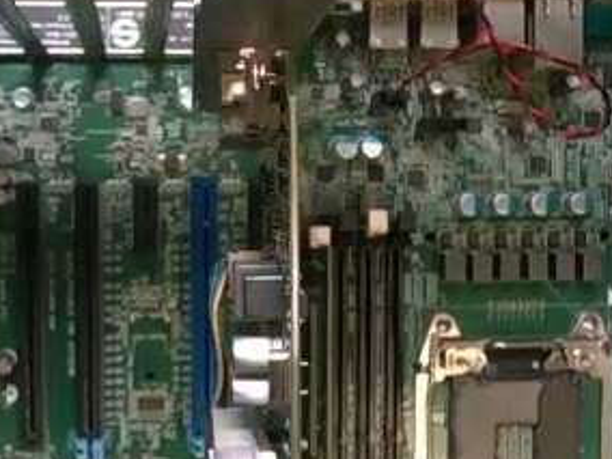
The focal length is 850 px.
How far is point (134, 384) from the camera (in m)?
0.305
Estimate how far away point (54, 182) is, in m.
0.301
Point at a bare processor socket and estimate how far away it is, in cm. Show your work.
Location: (513, 436)
Edges: (451, 451), (578, 451)
Size in pixels = 578 - 451 = 127 px
True size: about 4.8 cm
Depth = focal length * true size / size in pixels = 850 * 4.8 / 127 = 32.1 cm
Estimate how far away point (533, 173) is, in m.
0.310
